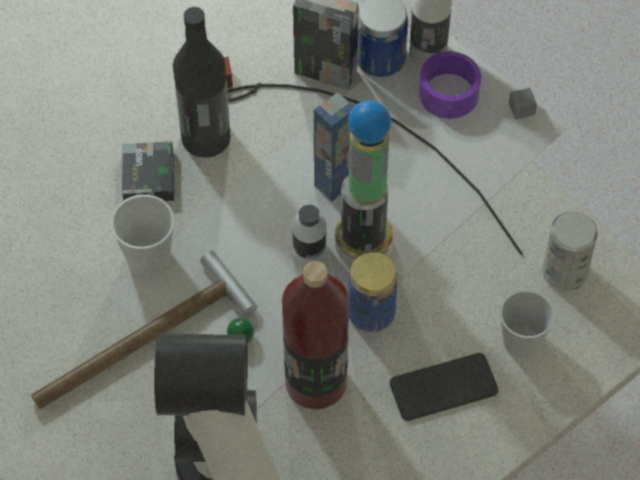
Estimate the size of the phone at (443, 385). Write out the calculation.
Real size ≈ 14.3 cm
Endpoints: (395, 400), (491, 372)
Apparent size = √((491 − 395)² + (400 − 372)²) = 100 px
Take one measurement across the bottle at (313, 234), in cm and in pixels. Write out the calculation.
Real size ≈ 4.9 cm
Endpoints: (292, 234), (326, 234)
Apparent size = 326 − 292 = 34 px
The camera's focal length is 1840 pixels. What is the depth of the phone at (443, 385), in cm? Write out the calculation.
Distance from the camera = focal length × real size ÷ apparent size = 1840 × 14.3 ÷ 100 = 263.1 cm
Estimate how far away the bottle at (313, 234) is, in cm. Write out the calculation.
Distance from the camera = focal length × real size ÷ apparent size = 1840 × 4.9 ÷ 34 = 265.2 cm
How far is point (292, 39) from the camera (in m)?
2.905
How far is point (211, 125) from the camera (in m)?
2.721
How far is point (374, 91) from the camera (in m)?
2.852
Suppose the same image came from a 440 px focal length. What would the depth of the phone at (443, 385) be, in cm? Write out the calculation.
Distance from the camera = focal length × real size ÷ apparent size = 440 × 14.3 ÷ 100 = 62.9 cm
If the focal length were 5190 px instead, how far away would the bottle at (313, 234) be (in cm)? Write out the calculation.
Distance from the camera = focal length × real size ÷ apparent size = 5190 × 4.9 ÷ 34 = 748.0 cm
